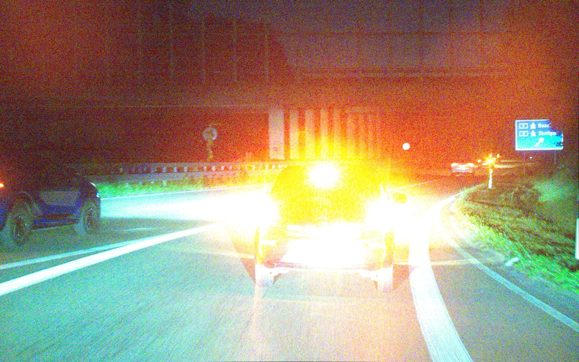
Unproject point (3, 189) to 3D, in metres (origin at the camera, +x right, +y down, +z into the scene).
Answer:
(-4.40, 0.19, 16.01)

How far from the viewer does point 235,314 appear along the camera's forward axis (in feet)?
34.0

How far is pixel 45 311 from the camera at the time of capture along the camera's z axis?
10.3 m

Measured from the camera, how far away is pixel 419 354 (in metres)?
8.68

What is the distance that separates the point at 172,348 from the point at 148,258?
758cm

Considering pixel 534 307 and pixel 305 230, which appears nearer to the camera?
pixel 305 230

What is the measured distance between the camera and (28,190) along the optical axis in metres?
16.7

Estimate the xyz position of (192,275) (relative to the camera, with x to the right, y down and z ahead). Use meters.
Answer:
(-1.27, 1.31, 13.81)

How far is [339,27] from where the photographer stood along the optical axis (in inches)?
2605

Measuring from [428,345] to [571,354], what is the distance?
124 cm

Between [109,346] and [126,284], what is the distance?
165 inches

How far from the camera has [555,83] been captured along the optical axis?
24.1 meters

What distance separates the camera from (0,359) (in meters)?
7.85

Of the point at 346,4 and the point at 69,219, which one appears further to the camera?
the point at 346,4

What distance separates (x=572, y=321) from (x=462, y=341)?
6.57 feet

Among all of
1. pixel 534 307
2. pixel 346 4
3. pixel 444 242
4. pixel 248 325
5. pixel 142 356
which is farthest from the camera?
pixel 346 4

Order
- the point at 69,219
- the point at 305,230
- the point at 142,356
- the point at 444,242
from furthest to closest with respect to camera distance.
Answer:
the point at 444,242, the point at 69,219, the point at 305,230, the point at 142,356

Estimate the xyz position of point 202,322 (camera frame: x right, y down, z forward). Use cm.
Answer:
(-82, 139, 998)

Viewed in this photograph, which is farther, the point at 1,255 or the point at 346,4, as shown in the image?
the point at 346,4

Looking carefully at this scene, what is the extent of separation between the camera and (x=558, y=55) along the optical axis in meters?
23.6

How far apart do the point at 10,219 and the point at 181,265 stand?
114 inches

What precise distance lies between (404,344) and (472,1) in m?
59.7

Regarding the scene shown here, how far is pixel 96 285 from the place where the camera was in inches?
492
